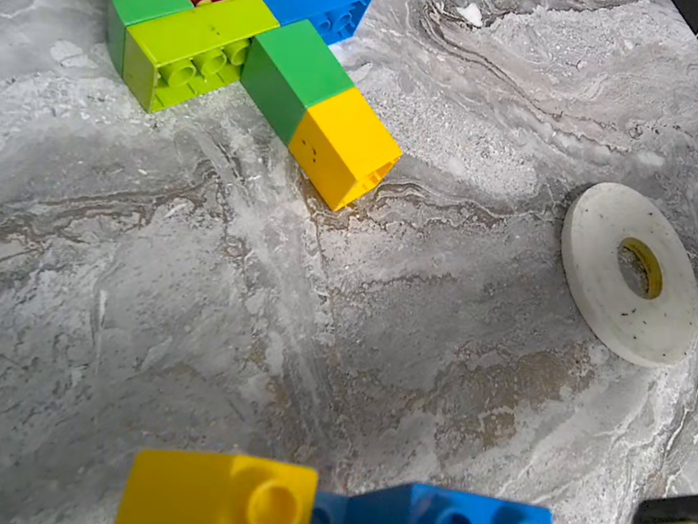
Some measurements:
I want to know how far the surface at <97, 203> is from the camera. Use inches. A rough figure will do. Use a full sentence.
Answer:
In camera coordinates, the surface at <97, 203> has a depth of 9 in.
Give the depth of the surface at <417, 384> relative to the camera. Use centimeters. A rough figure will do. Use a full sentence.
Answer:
The estimated depth of the surface at <417, 384> from the camera is 26 cm.
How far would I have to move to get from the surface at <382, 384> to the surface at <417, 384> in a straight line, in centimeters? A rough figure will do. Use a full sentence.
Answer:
Measured in 3D, the distance from the surface at <382, 384> to the surface at <417, 384> is 2 cm.
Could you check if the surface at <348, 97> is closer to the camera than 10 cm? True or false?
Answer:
False.
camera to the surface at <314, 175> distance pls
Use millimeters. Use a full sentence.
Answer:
The surface at <314, 175> sits 272 mm from the camera.
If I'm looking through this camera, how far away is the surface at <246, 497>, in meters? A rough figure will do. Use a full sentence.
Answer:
The surface at <246, 497> sits 0.10 m from the camera.
